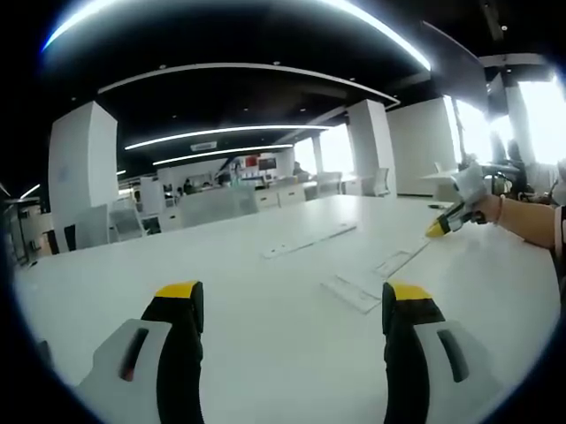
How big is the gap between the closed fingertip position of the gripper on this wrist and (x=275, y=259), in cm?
28.1

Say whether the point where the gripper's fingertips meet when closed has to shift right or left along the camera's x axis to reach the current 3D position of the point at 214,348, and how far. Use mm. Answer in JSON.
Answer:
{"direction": "left", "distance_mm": 83}

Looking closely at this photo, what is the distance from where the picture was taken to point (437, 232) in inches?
12.93

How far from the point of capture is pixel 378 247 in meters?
0.365

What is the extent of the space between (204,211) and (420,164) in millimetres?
4692

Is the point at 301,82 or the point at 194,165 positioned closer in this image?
the point at 301,82

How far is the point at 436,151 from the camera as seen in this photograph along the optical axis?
322.8 centimetres

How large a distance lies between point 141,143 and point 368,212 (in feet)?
17.363

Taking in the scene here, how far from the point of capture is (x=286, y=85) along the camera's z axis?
2920 mm

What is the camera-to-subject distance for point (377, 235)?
432mm

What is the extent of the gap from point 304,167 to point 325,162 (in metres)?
0.651

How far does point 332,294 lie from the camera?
0.797ft

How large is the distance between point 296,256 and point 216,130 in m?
4.815

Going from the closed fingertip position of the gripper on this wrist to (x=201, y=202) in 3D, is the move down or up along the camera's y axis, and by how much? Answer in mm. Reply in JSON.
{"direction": "up", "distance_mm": 77}

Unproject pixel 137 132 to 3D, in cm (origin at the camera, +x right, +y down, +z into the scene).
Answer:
(-351.8, -171.7, 297.9)

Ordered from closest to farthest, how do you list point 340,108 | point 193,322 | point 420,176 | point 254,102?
point 193,322 → point 254,102 → point 420,176 → point 340,108

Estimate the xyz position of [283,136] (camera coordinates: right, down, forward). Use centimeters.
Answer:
(-19.6, -209.8, 527.3)

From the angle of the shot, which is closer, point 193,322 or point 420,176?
point 193,322

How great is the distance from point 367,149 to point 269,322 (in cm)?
432.3

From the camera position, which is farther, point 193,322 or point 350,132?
point 350,132

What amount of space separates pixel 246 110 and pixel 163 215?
117.22 inches

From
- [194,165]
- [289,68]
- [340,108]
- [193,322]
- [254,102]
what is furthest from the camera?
[194,165]

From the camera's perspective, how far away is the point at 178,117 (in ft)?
10.301

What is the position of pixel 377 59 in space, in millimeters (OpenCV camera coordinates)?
(1433, -2431, 2101)

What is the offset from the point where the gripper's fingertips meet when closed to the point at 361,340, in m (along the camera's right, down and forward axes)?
(0.076, 0.088, 0.023)

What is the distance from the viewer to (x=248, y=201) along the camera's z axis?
1.050m

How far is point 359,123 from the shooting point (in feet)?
12.709
